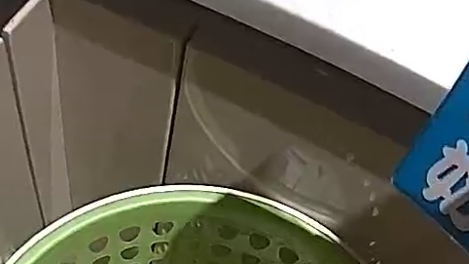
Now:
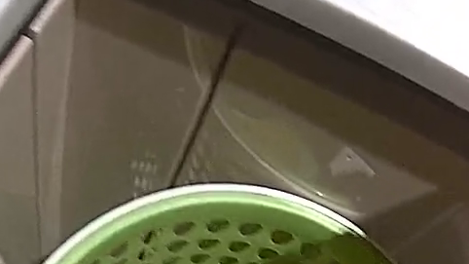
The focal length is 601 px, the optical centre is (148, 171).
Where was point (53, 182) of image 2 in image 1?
[56, 189]
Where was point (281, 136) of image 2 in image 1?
[248, 139]
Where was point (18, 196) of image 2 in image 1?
[10, 192]
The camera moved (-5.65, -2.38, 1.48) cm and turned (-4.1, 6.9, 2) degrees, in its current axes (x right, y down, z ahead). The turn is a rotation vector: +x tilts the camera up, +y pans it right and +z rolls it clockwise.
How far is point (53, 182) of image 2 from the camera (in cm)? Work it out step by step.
In image 1: (56, 189)
Lens distortion: small
With the camera's turn undone = (56, 189) rotated by (4.1, -6.9, -2) degrees = (-20, 150)
Shift in x = -20 − 53 = -73 px
Pixels from centre = -20 − 148 = -168 px
Depth = (focal length × move right − pixels from centre × move ahead) / shift = (601 × (-5.65) − (-168) × 1.48) / (-73) = (-3395.65 − (-248.64)) / (-73) = -3147.01 / (-73) = 43.1 cm
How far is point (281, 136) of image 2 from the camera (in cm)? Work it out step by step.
In image 1: (248, 139)
Lens distortion: small
With the camera's turn undone = (248, 139) rotated by (4.1, -6.9, -2) degrees = (173, 94)
Shift in x = 173 − 281 = -108 px
Pixels from centre = 173 − 148 = 25 px
Depth = (focal length × move right − pixels from centre × move ahead) / shift = (601 × (-5.65) − 25 × 1.48) / (-108) = (-3395.65 − 37) / (-108) = -3432.65 / (-108) = 31.8 cm
